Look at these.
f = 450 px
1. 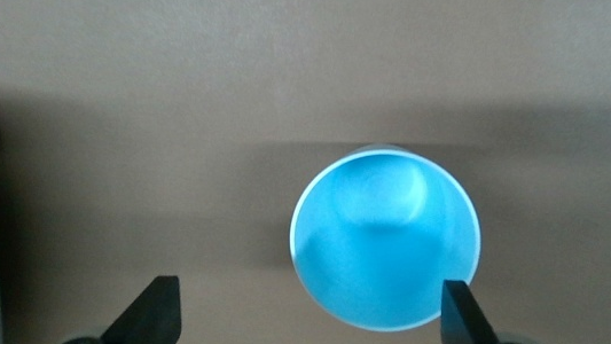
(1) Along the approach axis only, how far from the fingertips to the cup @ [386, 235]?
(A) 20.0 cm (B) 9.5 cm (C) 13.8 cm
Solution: (B) 9.5 cm
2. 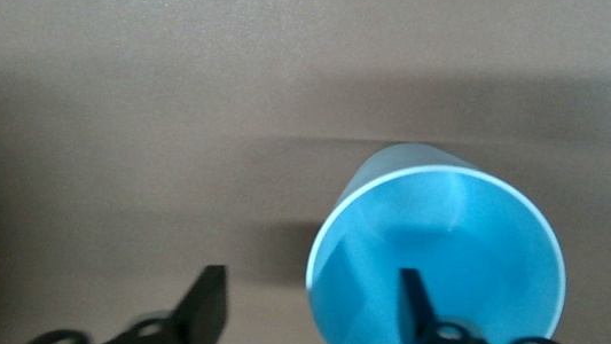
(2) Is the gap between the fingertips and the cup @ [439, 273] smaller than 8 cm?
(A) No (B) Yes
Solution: (B) Yes
